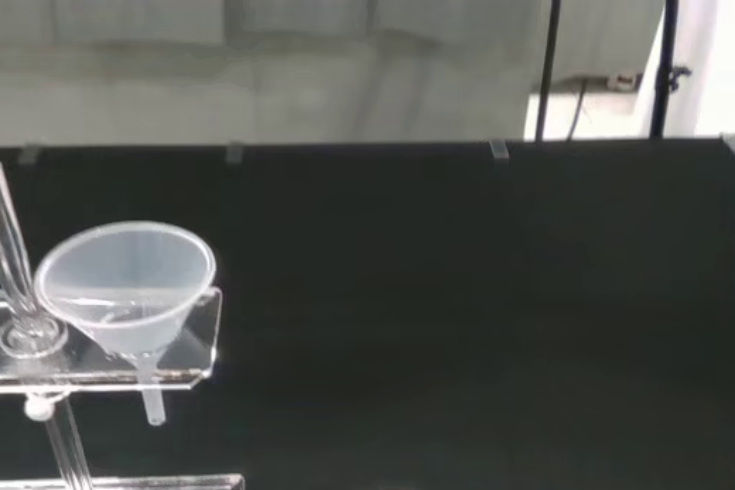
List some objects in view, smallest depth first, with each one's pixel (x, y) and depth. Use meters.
- clear plastic funnel: [132, 287], 0.491 m
- black metal pole: [670, 23], 1.287 m

